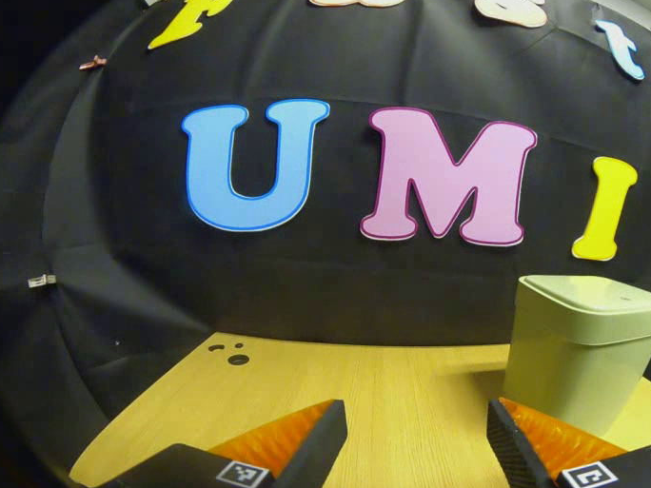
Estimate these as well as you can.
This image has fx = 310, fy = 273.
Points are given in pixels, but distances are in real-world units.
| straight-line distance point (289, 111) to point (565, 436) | 62.4 cm |
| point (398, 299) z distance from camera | 59.1 cm |
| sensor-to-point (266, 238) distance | 60.0 cm |
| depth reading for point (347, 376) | 56.3 cm |
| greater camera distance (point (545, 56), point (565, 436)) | point (545, 56) |
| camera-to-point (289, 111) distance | 53.8 cm |
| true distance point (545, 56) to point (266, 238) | 74.4 cm |
